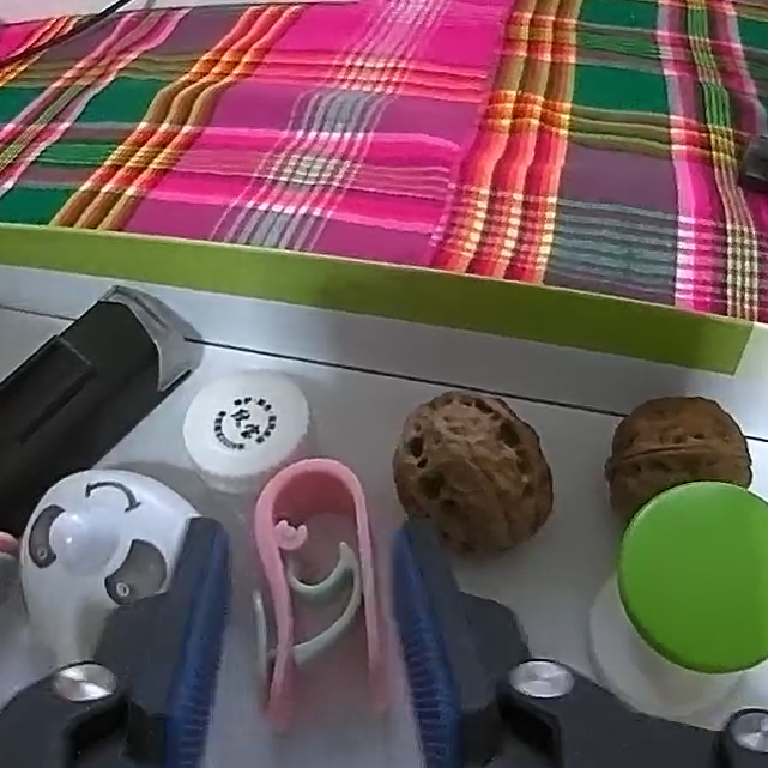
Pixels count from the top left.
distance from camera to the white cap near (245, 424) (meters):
0.15
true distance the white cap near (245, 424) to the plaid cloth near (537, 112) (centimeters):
16
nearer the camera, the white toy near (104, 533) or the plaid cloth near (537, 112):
white toy
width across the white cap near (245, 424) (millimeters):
26
